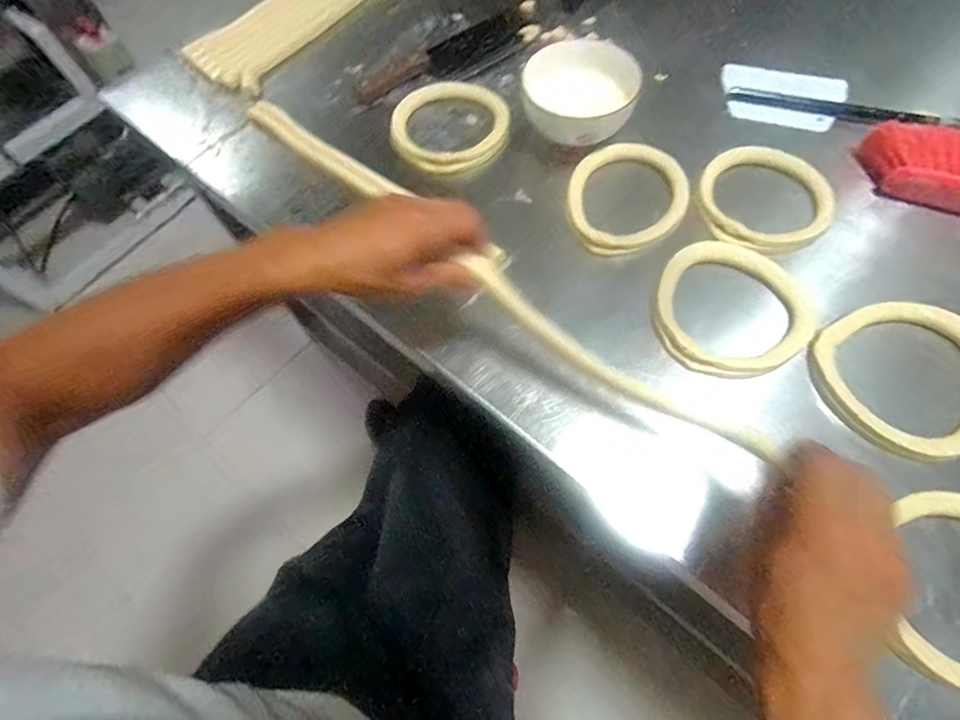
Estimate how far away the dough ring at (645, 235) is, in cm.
59.0
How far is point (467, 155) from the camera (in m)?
0.656
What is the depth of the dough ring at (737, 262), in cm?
51.3
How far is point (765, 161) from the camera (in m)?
0.571
